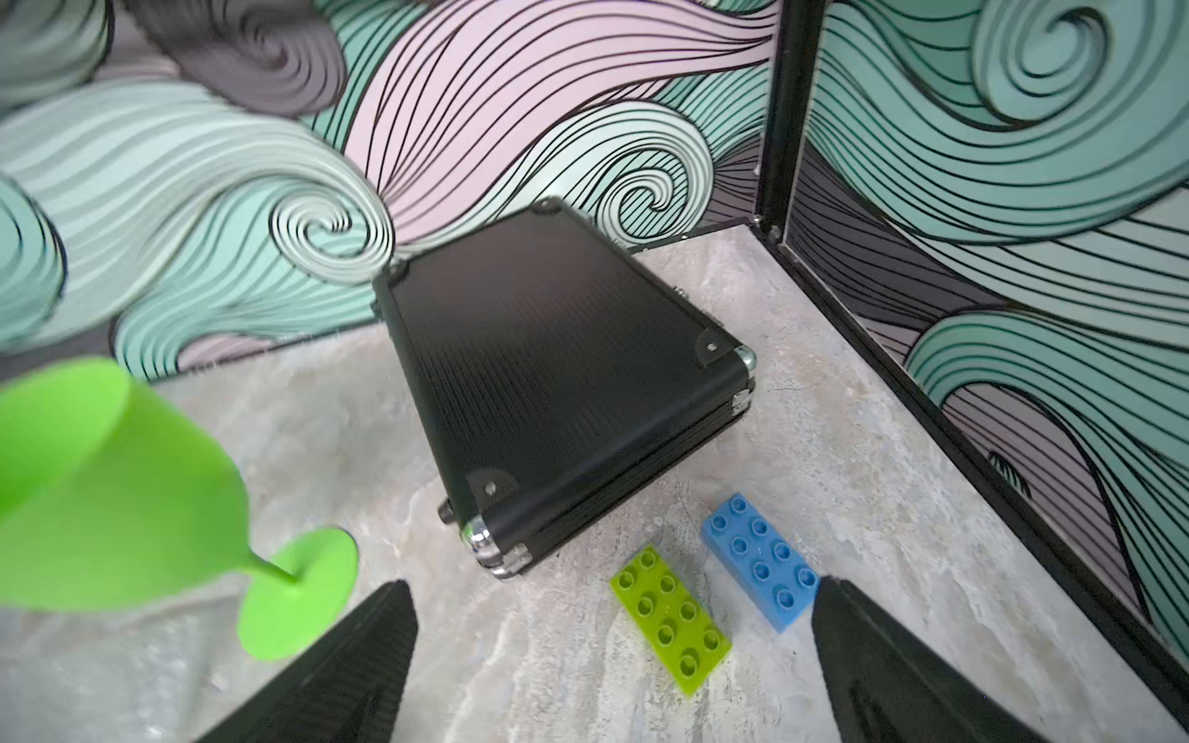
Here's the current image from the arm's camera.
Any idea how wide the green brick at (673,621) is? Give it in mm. I'd say 33 mm.
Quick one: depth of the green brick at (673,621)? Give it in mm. Roughly 222 mm from the viewpoint.
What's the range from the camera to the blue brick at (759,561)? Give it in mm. I'd estimate 236 mm.
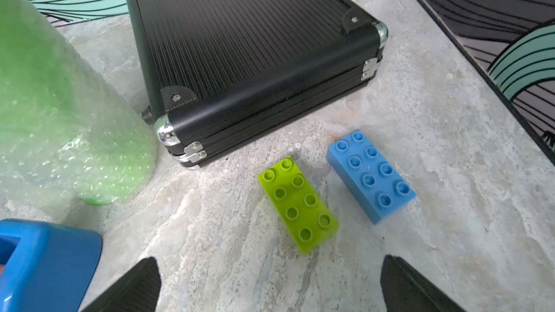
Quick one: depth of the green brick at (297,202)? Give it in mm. Roughly 177 mm from the viewpoint.
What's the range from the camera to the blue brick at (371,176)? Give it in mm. I'd estimate 178 mm.
